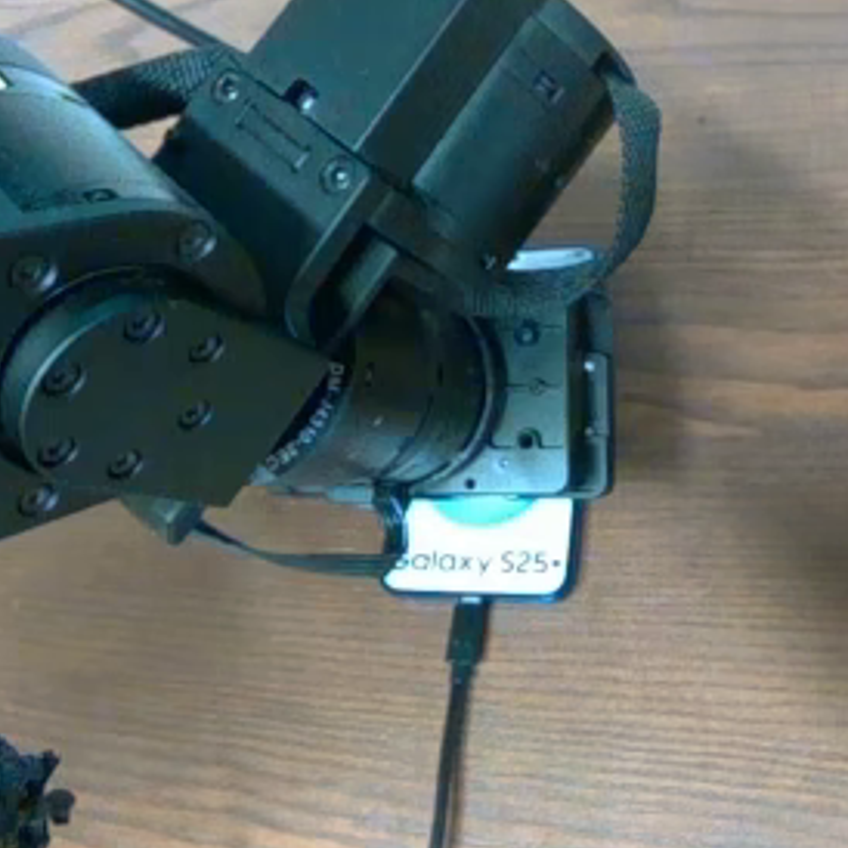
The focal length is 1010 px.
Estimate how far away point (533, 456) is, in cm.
31.3
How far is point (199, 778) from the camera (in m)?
0.368
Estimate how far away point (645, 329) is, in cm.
41.9
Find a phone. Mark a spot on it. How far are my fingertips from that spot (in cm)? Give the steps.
Where the fingertips would meet: pixel (501, 812), depth ≈ 9.5 cm
Phone: pixel (490, 540), depth ≈ 37.9 cm
Ahead = object depth - fingertip depth = 37.9 - 9.5 = 28.4 cm
Right of the fingertips ≈ -0.5 cm
Down from the fingertips ≈ 0.1 cm
Total distance = sqrt(ahead^2 + right^2 + down^2) = sqrt(28.4^2 + (-0.5)^2 + 0.1^2) = 28.4 cm
